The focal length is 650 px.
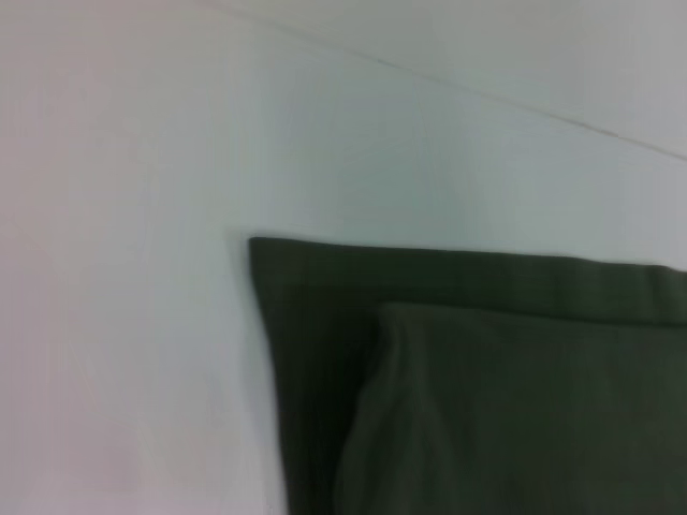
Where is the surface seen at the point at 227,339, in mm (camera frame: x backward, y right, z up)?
(-251, -42, -30)

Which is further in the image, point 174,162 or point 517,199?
point 517,199

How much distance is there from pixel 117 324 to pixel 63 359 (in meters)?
0.021

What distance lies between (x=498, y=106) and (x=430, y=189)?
9.0 cm

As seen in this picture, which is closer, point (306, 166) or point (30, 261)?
point (30, 261)

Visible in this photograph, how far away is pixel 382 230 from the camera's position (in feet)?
1.015

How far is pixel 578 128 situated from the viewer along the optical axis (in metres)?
0.421

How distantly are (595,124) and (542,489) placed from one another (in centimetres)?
24.8

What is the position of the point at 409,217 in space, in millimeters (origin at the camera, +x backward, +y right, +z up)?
(-321, 36, 22)

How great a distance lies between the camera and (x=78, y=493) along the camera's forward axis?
209mm

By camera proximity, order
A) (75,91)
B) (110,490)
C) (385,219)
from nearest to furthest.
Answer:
1. (110,490)
2. (75,91)
3. (385,219)

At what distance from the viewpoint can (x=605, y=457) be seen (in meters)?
0.323

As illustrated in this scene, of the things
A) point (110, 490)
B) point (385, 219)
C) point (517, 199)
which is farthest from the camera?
point (517, 199)

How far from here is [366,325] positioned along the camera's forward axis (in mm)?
281

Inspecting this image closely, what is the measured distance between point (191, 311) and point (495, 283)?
15.9 centimetres

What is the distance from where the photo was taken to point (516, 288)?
337mm

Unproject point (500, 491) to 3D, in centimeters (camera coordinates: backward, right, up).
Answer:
(-28.4, 7.1, -10.0)

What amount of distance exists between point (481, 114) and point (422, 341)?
0.511 ft

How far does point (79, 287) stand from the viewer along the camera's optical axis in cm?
23.2

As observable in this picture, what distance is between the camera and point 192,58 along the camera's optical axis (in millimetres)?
293

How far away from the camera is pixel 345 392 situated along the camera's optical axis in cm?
26.5

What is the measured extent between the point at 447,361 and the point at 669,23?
41.5 centimetres

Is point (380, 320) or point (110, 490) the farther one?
point (380, 320)
